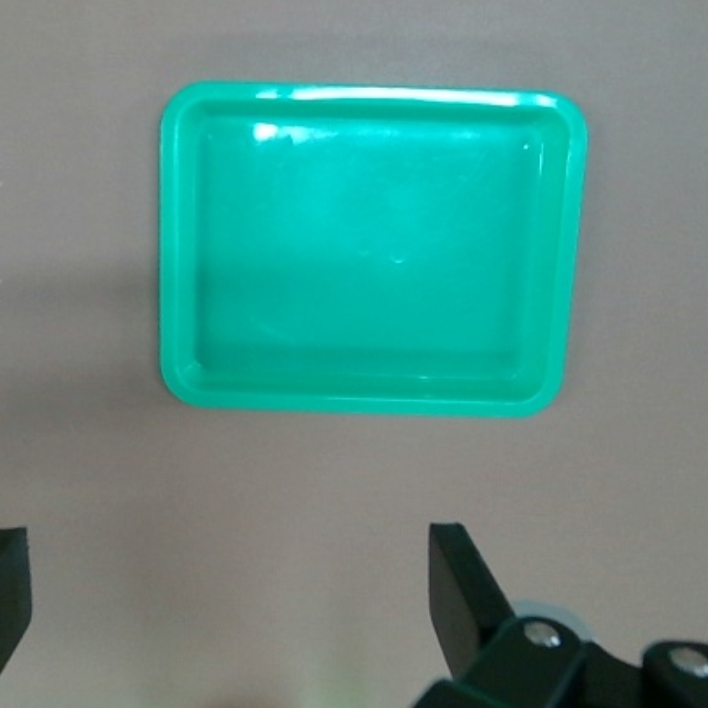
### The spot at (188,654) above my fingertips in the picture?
No.

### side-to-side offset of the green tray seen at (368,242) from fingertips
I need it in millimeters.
94 millimeters to the right.

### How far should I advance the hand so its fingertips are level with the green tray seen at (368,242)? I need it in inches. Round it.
16 inches.

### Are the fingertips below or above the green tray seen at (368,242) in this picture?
Below.

